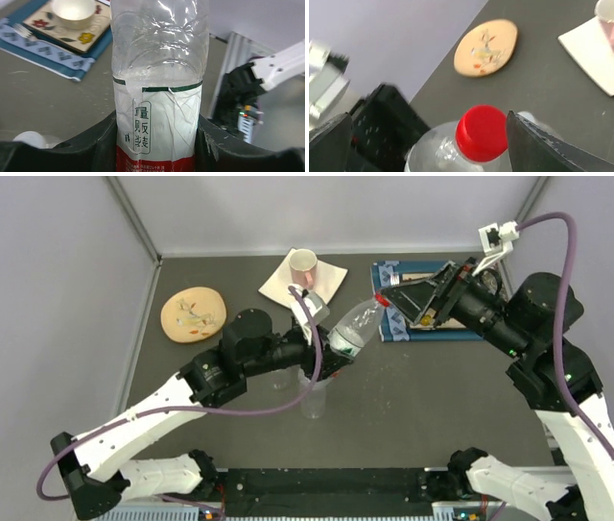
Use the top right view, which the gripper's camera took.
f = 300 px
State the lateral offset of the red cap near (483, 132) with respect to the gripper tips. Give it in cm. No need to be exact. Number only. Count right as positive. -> +3
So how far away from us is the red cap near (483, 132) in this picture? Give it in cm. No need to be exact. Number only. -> 17
